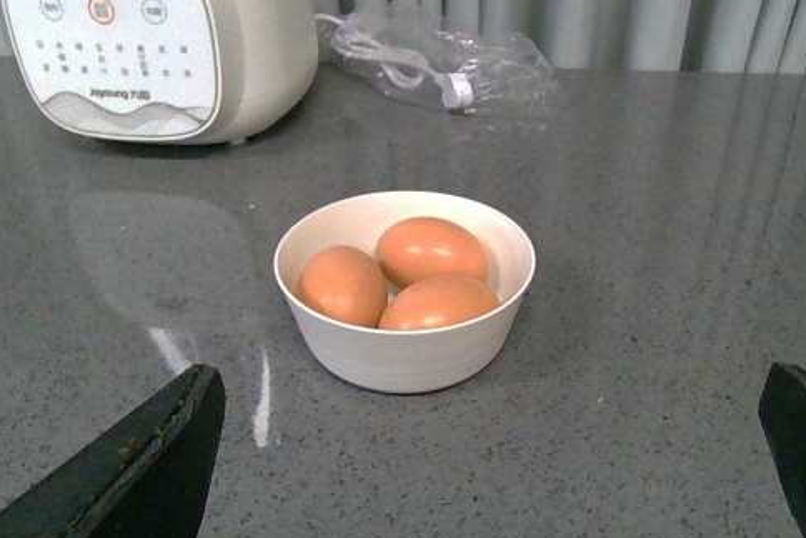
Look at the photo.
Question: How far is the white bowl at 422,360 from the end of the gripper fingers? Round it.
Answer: 0.17 meters

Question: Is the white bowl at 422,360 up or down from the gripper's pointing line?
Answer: down

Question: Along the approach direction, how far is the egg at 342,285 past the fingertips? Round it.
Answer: 0.17 meters

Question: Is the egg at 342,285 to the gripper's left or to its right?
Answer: left

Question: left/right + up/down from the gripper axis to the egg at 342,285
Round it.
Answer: 0.05 meters left; 0.10 meters down

